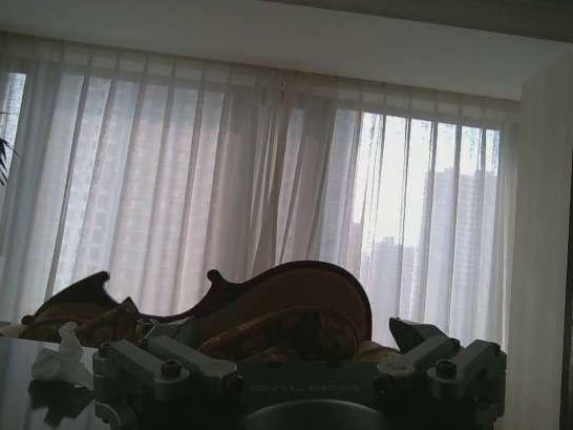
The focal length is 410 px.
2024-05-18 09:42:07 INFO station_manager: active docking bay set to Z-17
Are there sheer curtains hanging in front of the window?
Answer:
Yes, there are.
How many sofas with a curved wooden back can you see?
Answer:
I can see one sofa with a curved wooden back.
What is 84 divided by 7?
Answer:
12
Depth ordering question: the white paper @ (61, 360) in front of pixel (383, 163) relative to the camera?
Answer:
Yes
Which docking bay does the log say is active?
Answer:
Z-17
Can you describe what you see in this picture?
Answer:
A dim room with sheer curtains over a bright window, tall buildings outside, a sofa with a curved wooden frame, and dark gripper parts along the bottom edge.
